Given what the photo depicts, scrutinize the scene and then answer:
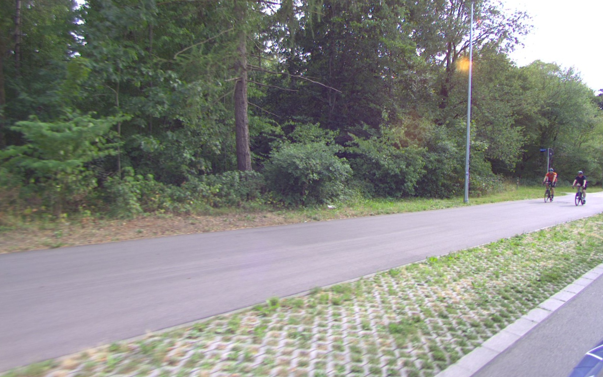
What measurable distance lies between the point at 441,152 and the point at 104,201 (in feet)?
44.1

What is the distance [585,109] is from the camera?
3454 centimetres

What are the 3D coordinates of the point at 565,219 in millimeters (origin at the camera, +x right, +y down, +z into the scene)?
(8498, 962, 11738)

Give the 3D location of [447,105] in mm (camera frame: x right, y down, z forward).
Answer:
(9473, -5211, 23498)

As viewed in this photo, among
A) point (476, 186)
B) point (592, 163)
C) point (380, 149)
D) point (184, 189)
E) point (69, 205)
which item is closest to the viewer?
point (69, 205)

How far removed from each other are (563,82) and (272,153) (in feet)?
124

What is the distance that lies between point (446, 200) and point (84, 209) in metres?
13.4

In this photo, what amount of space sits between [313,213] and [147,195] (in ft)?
14.1

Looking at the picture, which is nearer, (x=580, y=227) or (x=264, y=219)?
(x=264, y=219)

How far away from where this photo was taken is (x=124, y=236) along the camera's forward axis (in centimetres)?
691

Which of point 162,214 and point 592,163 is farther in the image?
point 592,163

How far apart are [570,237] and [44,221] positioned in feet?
37.4

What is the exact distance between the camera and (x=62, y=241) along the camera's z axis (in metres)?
6.25

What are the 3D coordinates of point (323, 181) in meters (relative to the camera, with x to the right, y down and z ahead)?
(0.71, -0.21, 11.55)

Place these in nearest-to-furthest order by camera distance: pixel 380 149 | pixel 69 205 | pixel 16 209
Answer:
pixel 16 209, pixel 69 205, pixel 380 149

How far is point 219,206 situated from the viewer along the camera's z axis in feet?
31.9

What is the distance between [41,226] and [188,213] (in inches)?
115

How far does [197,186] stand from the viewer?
942 centimetres

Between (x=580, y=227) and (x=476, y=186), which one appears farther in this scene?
(x=476, y=186)

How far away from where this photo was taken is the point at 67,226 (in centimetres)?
711

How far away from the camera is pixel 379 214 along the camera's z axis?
36.5 ft

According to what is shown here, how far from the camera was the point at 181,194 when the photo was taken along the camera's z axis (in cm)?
917

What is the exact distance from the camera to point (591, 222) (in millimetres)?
11183
